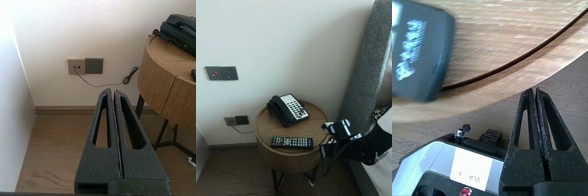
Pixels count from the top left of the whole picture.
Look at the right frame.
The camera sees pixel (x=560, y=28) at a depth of 3.7 inches.
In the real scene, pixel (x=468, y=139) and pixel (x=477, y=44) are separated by 19.4 inches, point to point.
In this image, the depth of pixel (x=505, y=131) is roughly 29.9 inches.
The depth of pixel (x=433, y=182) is 22.1 inches.
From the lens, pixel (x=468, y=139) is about 22.3 inches away.
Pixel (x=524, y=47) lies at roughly 3.8 inches from the camera.
